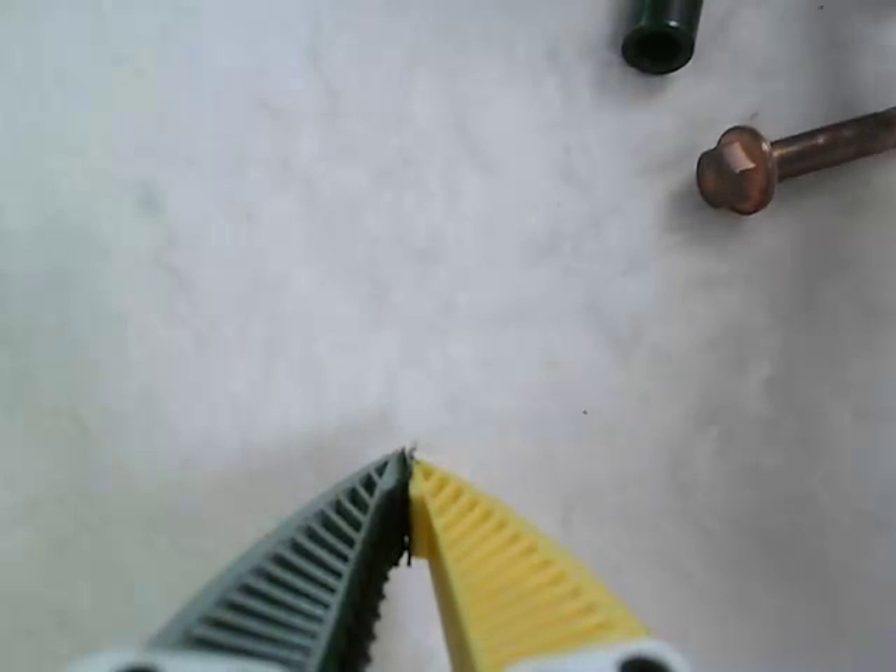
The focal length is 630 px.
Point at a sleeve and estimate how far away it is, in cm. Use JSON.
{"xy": [661, 31], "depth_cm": 16.2}
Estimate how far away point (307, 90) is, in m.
0.17
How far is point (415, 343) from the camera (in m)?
0.15
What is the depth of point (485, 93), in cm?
17.0
